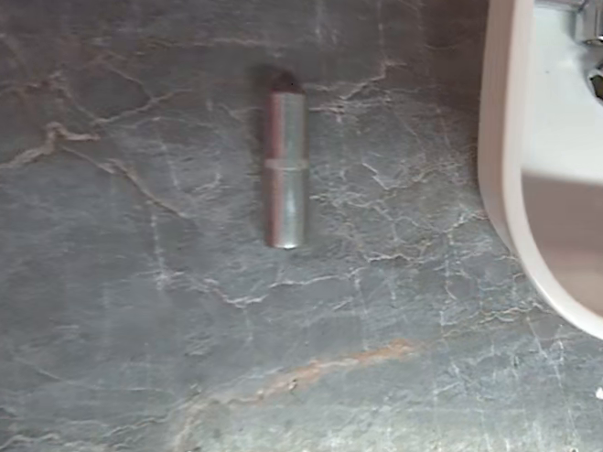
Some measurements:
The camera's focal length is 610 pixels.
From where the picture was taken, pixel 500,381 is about 23.1 centimeters away.
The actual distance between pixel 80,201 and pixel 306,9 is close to 9.3 centimeters.
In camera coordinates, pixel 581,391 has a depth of 23.3 centimeters.
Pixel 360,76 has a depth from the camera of 21.9 centimeters.
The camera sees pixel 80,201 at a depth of 22.3 centimeters.
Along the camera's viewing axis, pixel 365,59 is 21.8 centimeters out.
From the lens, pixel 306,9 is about 21.6 centimeters away.
